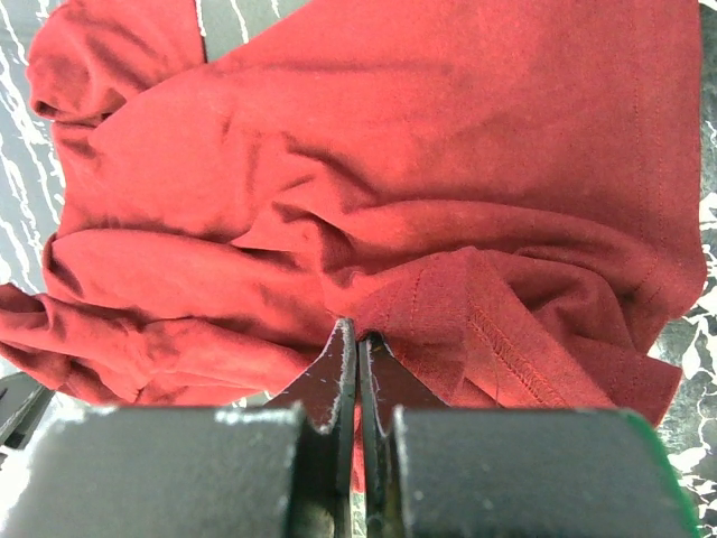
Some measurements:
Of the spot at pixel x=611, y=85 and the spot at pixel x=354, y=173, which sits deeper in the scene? The spot at pixel x=354, y=173.
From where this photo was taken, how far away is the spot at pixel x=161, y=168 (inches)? 11.4 in.
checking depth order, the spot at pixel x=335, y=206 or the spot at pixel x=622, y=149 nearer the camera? The spot at pixel x=622, y=149.
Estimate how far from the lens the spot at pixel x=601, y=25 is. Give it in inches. 6.9 in.
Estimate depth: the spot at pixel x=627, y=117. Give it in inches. 7.1 in.
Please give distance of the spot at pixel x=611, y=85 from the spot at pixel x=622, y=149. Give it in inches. 1.0 in.
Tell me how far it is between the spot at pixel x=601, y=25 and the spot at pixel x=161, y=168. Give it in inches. 10.2 in.
